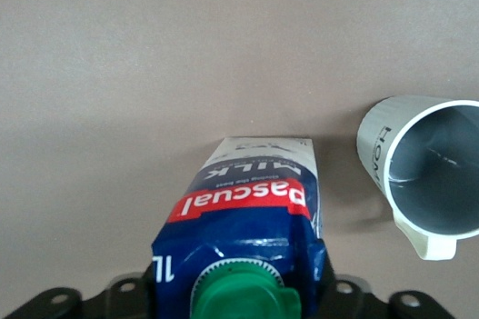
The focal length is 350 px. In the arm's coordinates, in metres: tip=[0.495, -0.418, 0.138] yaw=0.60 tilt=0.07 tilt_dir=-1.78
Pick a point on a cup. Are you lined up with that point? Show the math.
Cup: at (448, 161)
Where the gripper would land: (244, 268)
Error right in the image ≈ 0.146 m
Error up in the image ≈ 0.025 m
Image right, in the arm's axes = (cos(yaw), sin(yaw)) = (cos(0.60), sin(0.60)) = (0.825, 0.565)
Image up, in the arm's axes = (-sin(yaw), cos(yaw)) = (-0.565, 0.825)
Move = error right * image right + error up * image up = 0.146 * (0.825, 0.565) + 0.025 * (-0.565, 0.825) = (0.106, 0.103) m
New position = tip + move = (0.495, -0.418) + (0.106, 0.103) = (0.601, -0.315) m
Distance to move = sqrt(0.106^2 + 0.103^2) = 0.148 m
Lined up (within 0.02 m)? 0.148 >= 0.02, so no
